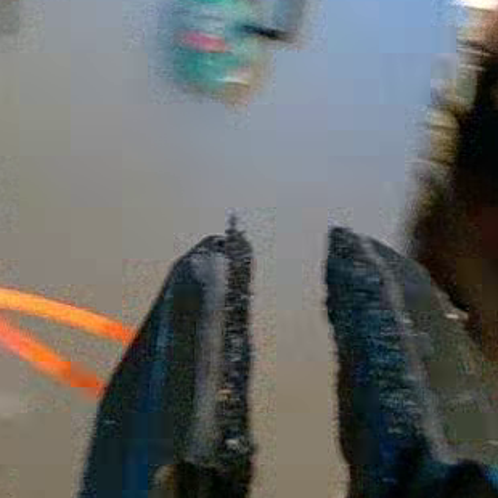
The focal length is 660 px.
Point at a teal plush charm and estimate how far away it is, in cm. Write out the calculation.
Pixel: (216, 45)
Opposite edges: (174, 32), (259, 38)
Size in pixels = √((259 - 174)² + (38 - 32)²) = 85 px
Actual size ≈ 7.4 cm
Depth = focal length · actual size / size in pixels = 660 · 7.4 / 85 = 57.5 cm
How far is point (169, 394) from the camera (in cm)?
7.2
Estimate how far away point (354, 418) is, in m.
0.08
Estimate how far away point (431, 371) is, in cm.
7.4
